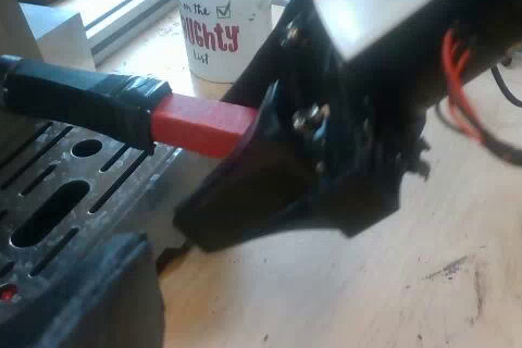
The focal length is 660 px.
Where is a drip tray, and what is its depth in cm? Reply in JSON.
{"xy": [40, 204], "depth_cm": 37.8}
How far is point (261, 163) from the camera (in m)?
0.235
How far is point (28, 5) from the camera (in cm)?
54.3
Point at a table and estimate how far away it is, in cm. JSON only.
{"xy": [454, 215], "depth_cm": 44.6}
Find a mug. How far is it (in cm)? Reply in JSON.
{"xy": [220, 9], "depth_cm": 54.6}
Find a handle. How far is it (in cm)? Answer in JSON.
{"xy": [84, 97], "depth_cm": 28.6}
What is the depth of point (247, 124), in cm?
27.3
